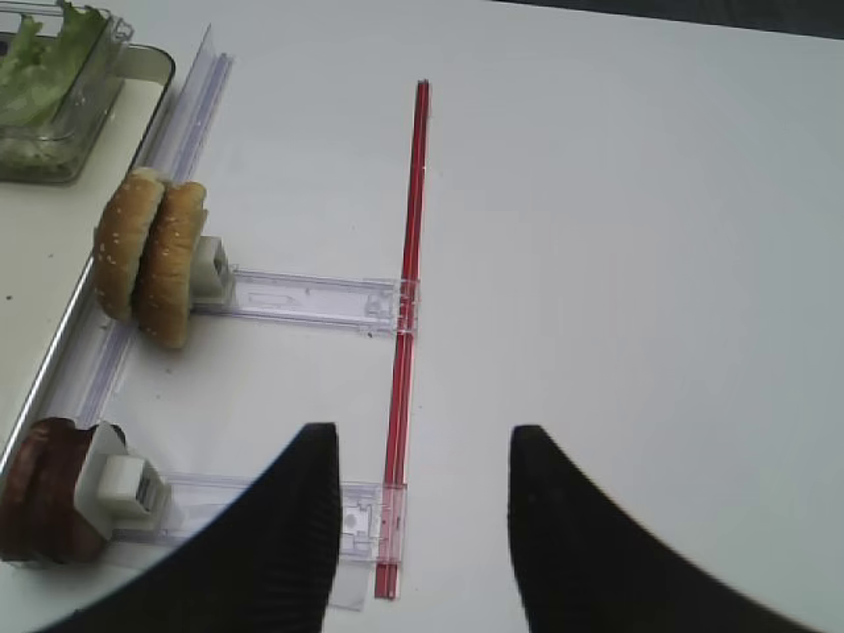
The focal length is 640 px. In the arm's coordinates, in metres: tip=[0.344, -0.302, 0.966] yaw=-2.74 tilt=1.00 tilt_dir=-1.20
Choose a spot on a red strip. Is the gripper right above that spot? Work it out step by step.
Red strip: at (402, 365)
Spot straight below the gripper: (390, 624)
Gap right in the picture ~ 0.002 m
Gap up in the picture ~ 0.131 m
Picture right, in the arm's axes = (cos(yaw), sin(yaw)) = (cos(-2.74), sin(-2.74)) = (-0.920, -0.391)
Picture up, in the arm's axes = (-sin(yaw), cos(yaw)) = (0.391, -0.920)
Move = gap right * picture right + gap up * picture up = 0.002 * (-0.920, -0.391) + 0.131 * (0.391, -0.920) = (0.049, -0.121) m
New position = tip + move = (0.344, -0.302) + (0.049, -0.121) = (0.393, -0.423) m
Length of the move = sqrt(0.049**2 + (-0.121)**2) = 0.131 m
Lined up (within 0.02 m)? 0.131 >= 0.02, so no
